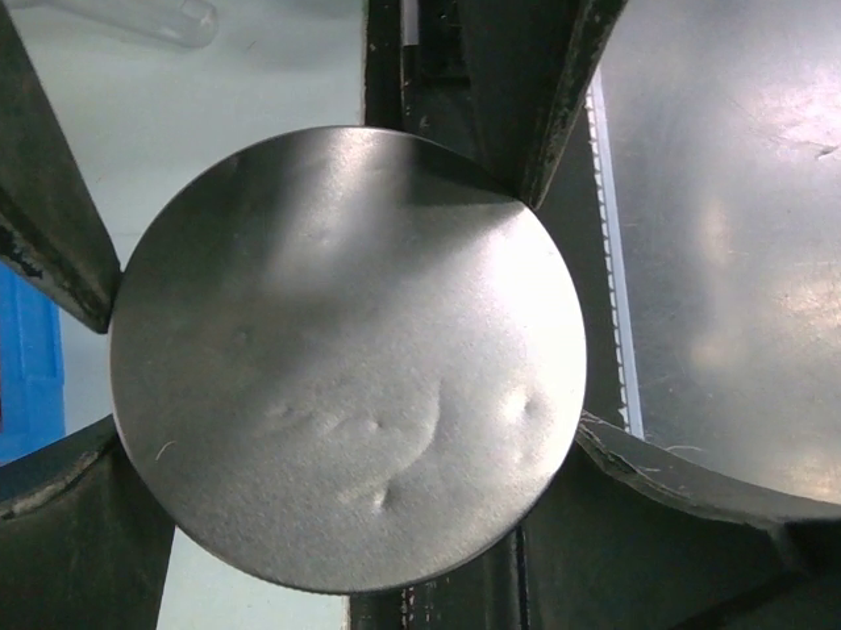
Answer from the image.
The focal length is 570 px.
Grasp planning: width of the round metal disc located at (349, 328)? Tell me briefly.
Around 7.9 centimeters across.
